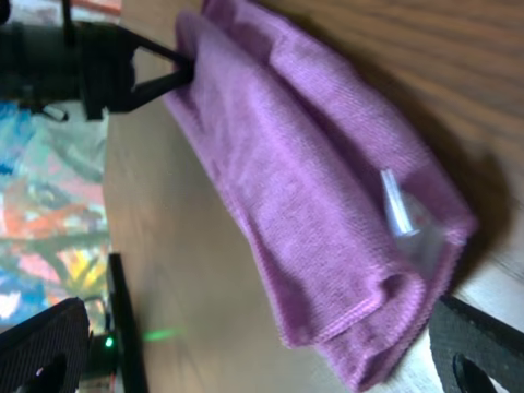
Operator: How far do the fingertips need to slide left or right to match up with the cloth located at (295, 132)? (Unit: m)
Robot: right by 0.020 m
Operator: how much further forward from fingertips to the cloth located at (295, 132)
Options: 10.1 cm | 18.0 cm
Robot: 10.1 cm
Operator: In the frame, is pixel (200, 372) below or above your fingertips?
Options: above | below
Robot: below
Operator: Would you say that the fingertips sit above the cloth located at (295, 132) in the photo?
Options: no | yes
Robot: no
